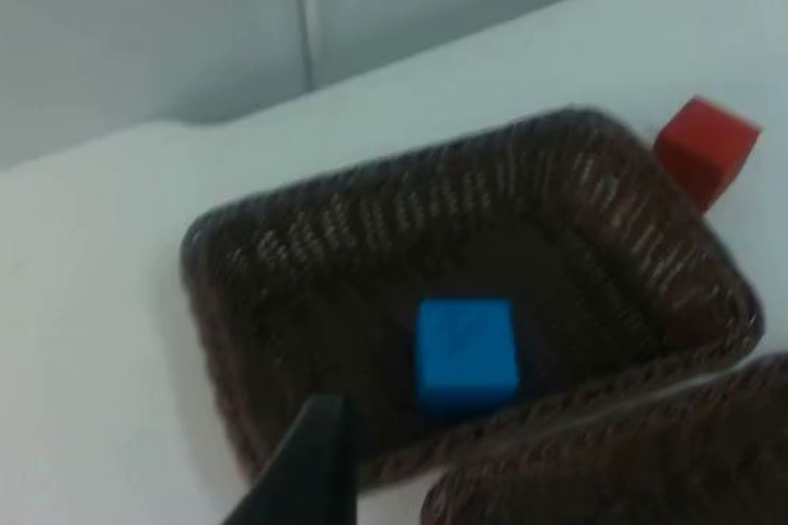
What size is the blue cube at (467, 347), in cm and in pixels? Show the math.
True size ≈ 5.9 cm
Edges: (467, 300), (467, 411)
Size in the image = 411 − 300 = 111 px
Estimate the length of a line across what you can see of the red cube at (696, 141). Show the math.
True size ≈ 5.4 cm
Edges: (670, 121), (736, 173)
Size in the image = √((736 − 670)² + (173 − 121)²) = 84 px
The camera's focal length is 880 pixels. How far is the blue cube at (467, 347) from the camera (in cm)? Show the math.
Distance = focal length × true size / size in the image = 880 × 5.9 / 111 = 46.8 cm
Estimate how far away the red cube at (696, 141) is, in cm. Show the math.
Distance = focal length × true size / size in the image = 880 × 5.4 / 84 = 56.6 cm
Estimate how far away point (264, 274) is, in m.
0.548
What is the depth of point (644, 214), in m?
0.546
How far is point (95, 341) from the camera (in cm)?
54.9
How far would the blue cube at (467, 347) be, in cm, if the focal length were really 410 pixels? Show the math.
Distance = focal length × true size / size in the image = 410 × 5.9 / 111 = 21.8 cm
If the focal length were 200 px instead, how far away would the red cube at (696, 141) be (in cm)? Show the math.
Distance = focal length × true size / size in the image = 200 × 5.4 / 84 = 12.9 cm
